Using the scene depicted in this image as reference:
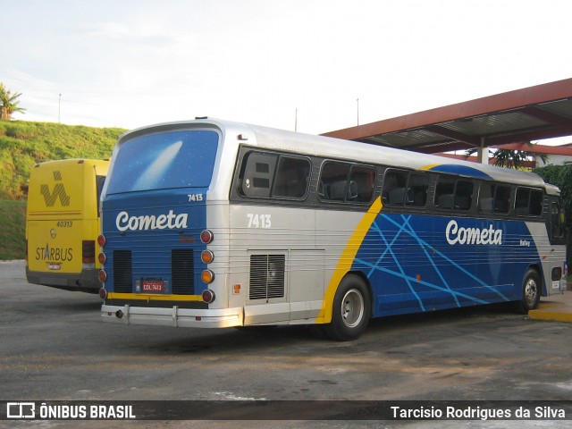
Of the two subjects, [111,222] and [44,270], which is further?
[44,270]

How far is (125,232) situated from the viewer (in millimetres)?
10031

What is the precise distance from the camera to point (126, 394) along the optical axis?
7.14m

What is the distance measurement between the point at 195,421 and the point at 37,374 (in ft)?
9.39

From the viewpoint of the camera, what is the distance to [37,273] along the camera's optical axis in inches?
598

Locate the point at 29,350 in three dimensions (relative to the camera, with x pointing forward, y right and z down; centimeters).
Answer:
(978, -353, 188)

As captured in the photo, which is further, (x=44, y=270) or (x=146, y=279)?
(x=44, y=270)

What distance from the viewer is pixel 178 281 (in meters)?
9.34

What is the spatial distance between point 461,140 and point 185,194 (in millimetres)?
15173

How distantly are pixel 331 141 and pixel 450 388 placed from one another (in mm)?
4530

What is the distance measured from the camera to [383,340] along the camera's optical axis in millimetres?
11125

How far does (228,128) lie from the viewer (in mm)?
9312

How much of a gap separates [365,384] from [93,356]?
381 centimetres

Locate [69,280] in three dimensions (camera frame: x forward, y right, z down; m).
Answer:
(14.56, -4.45, 1.35)

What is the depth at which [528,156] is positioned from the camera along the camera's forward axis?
127ft

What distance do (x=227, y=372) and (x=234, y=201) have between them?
2.21 m

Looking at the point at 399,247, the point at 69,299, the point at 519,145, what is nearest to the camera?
the point at 399,247

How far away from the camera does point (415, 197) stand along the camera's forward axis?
12.3 meters

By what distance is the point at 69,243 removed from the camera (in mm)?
14617

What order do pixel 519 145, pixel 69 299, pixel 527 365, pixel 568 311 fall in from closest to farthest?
pixel 527 365
pixel 568 311
pixel 69 299
pixel 519 145

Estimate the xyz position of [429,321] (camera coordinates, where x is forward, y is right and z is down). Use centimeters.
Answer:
(1374, 278, 207)

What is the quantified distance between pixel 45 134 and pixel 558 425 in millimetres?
64120

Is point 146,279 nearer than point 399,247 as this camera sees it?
Yes
